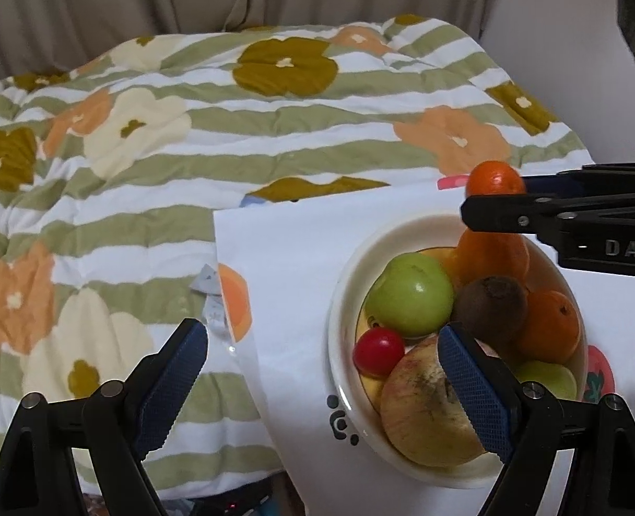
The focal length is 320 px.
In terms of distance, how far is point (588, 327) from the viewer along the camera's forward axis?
21.9cm

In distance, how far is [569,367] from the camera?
0.578ft

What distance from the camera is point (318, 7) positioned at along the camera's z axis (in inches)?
36.28

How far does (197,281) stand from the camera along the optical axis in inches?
17.19

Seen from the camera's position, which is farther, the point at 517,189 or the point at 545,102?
the point at 545,102

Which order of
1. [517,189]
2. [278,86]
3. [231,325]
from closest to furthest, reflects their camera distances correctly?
[517,189], [231,325], [278,86]

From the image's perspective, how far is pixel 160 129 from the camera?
56.0 cm

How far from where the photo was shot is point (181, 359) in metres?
0.094

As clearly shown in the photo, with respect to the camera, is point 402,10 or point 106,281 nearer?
point 106,281

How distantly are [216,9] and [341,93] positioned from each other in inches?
21.28

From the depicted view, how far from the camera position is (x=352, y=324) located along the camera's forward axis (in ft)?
0.671

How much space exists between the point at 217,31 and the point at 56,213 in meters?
0.759

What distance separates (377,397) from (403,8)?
4.516 ft

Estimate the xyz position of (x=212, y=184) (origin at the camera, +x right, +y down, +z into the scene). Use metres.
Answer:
(-0.183, -0.127, 0.533)

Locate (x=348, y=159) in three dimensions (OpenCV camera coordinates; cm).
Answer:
(5.7, -18.0, 57.0)

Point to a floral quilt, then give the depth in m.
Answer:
[200,136], 0.566 m

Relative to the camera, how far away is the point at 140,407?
6.8 centimetres

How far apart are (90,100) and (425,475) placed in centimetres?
95.1
